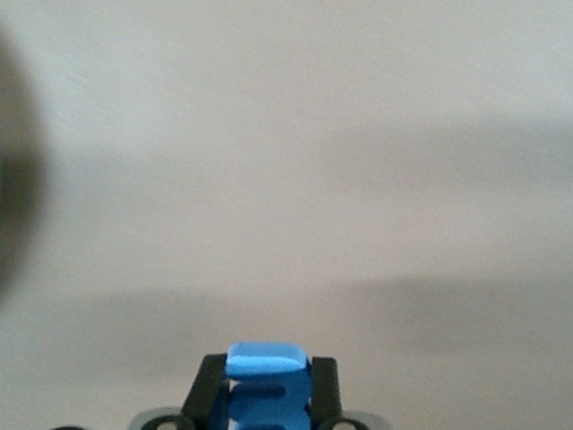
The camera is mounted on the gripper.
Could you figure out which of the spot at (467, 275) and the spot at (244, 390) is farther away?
spot at (467, 275)
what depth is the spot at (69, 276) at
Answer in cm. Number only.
25.7
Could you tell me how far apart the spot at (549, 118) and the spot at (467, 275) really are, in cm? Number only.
7.9
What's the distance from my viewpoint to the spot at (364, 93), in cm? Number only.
23.6
